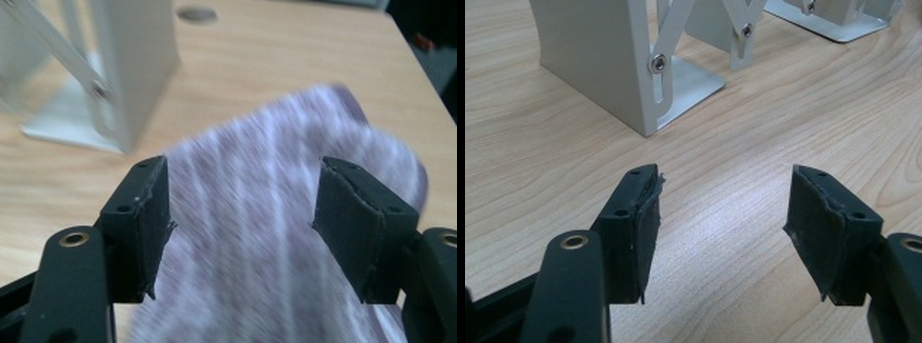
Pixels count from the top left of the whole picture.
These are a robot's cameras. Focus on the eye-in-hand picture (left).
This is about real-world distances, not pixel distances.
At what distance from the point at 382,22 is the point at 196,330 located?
1.416 ft

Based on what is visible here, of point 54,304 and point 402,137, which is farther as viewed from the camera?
point 402,137

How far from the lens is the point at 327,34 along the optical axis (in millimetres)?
377

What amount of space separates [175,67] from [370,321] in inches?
9.95

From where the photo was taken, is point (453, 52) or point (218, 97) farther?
point (453, 52)

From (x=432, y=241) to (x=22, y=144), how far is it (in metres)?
0.238

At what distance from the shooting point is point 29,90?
25.7 cm

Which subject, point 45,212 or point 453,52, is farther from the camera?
point 453,52

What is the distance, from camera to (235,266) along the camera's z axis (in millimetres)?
154

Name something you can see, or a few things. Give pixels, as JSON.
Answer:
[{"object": "blurred cloth", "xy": [252, 171]}]

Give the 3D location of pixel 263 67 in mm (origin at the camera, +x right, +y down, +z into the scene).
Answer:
(34, -101, 314)

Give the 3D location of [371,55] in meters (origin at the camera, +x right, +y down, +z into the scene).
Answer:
(0.154, -0.125, 0.350)

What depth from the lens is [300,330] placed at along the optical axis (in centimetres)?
14.5

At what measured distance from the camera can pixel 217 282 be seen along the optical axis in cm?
15.4

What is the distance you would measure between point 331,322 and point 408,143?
0.167 metres

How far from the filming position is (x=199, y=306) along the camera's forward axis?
0.151 meters

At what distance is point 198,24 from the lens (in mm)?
370

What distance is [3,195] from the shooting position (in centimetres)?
18.6
